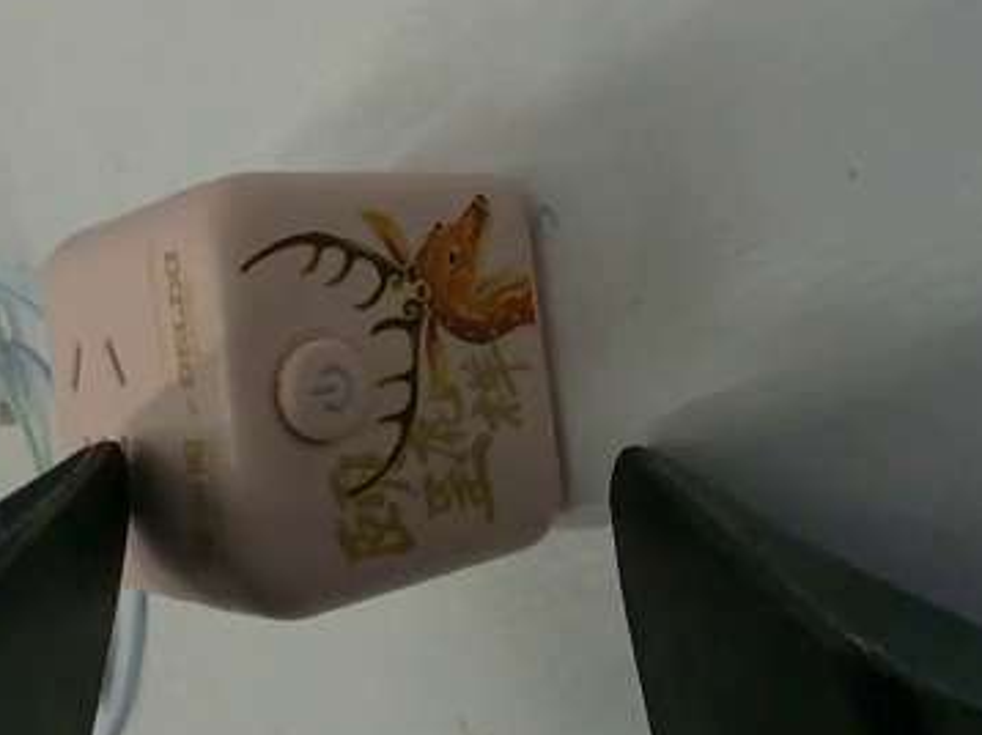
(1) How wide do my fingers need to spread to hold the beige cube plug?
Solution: Around 0.071 m across.
